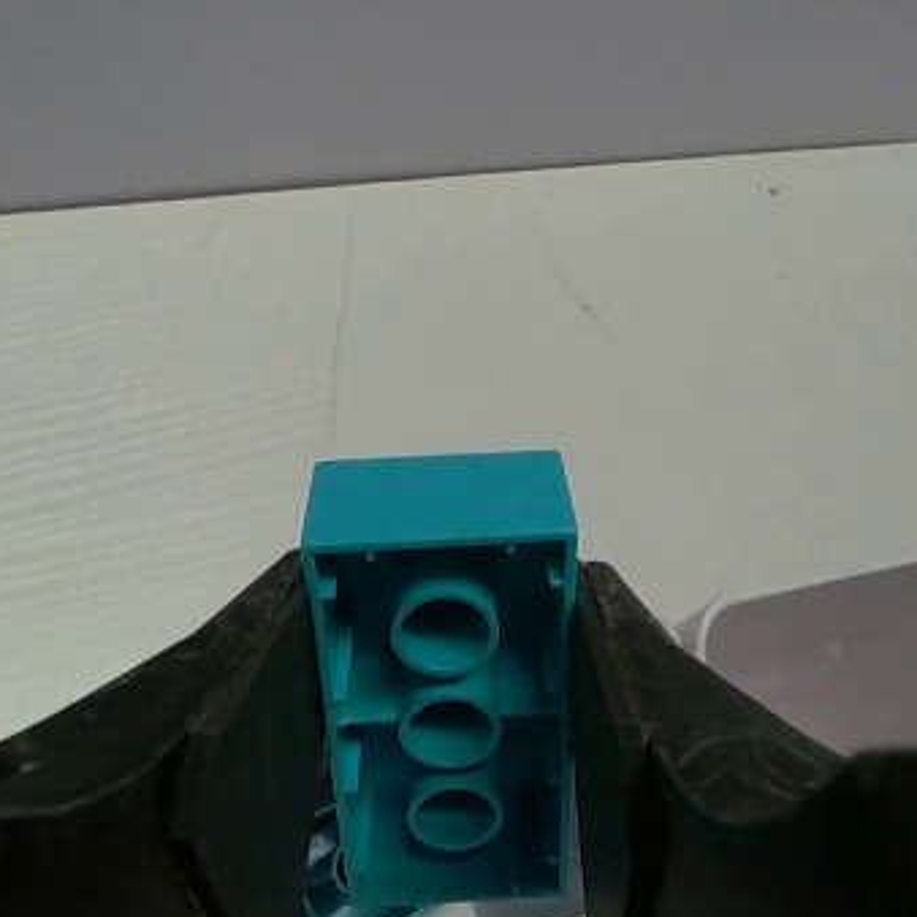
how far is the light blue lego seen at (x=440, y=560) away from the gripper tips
Close to 1.8 centimetres.
